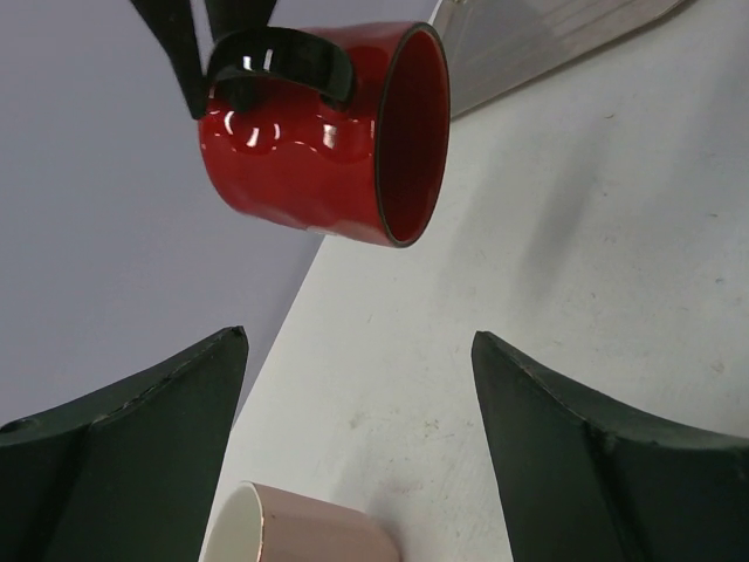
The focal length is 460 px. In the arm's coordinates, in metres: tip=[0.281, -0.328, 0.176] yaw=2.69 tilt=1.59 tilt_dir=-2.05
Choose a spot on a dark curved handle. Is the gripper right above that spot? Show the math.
Dark curved handle: pixel (282, 53)
Where the gripper would land: (611, 461)
Gap right in the picture: about 0.037 m (measured in the arm's xy plane; from this camera angle, the point appears left of the landing spot)
Gap up in the picture: about 0.054 m
Picture right, in the arm's axes = (cos(yaw), sin(yaw)) = (cos(2.69), sin(2.69)) = (-0.900, 0.436)
Picture up, in the arm's axes = (-sin(yaw), cos(yaw)) = (-0.436, -0.900)
Move = gap right * picture right + gap up * picture up = 0.037 * (-0.900, 0.436) + 0.054 * (-0.436, -0.900) = (-0.057, -0.032) m
Target = tip + move = (0.281, -0.328) + (-0.057, -0.032) = (0.224, -0.360) m
Distance to move = sqrt((-0.057)^2 + (-0.032)^2) = 0.065 m
Lined up (within 0.02 m)? 0.065 >= 0.02, so no
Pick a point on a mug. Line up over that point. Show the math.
Mug: pixel (336, 149)
Where the gripper would land: (611, 461)
Gap right in the picture: about 0.020 m (measured in the arm's xy plane; from this camera angle, the point appears left of the landing spot)
Gap up in the picture: about 0.057 m
Picture right, in the arm's axes = (cos(yaw), sin(yaw)) = (cos(2.69), sin(2.69)) = (-0.900, 0.436)
Picture up, in the arm's axes = (-sin(yaw), cos(yaw)) = (-0.436, -0.900)
Move = gap right * picture right + gap up * picture up = 0.020 * (-0.900, 0.436) + 0.057 * (-0.436, -0.900) = (-0.043, -0.043) m
Target = tip + move = (0.281, -0.328) + (-0.043, -0.043) = (0.238, -0.371) m
Distance to move = sqrt((-0.043)^2 + (-0.043)^2) = 0.061 m
Lined up before moving (within 0.02 m)? 0.061 >= 0.02, so no
